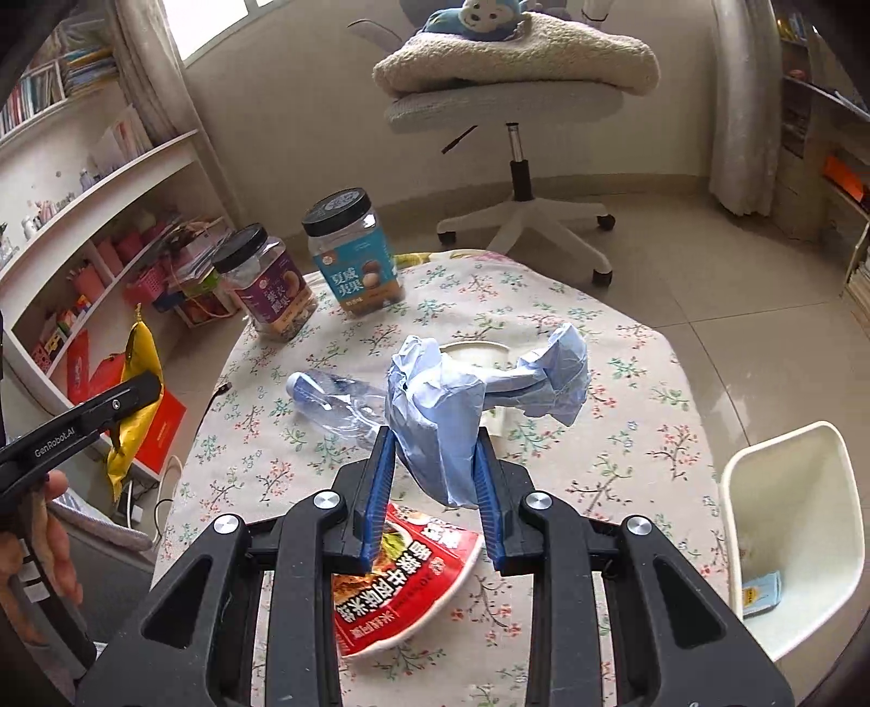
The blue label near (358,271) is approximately 90 mm in width.
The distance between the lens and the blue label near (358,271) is 417 mm.
